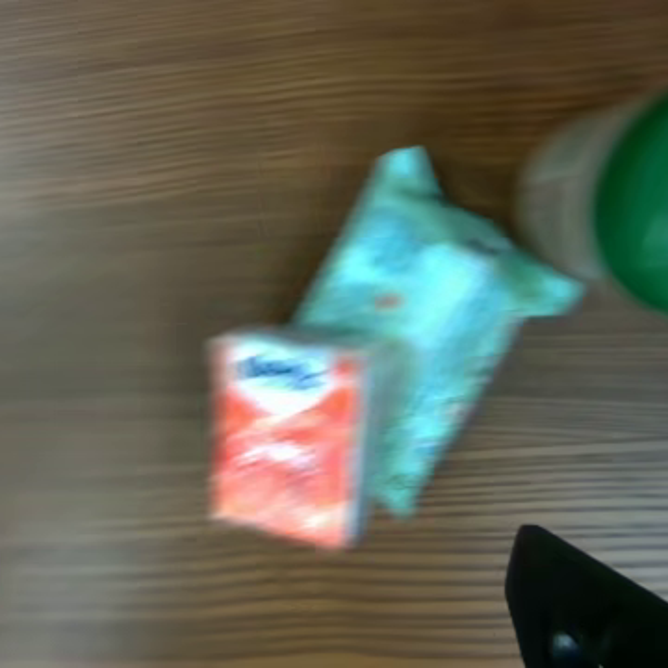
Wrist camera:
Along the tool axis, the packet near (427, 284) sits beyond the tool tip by 13 cm.
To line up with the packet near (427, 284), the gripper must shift right.
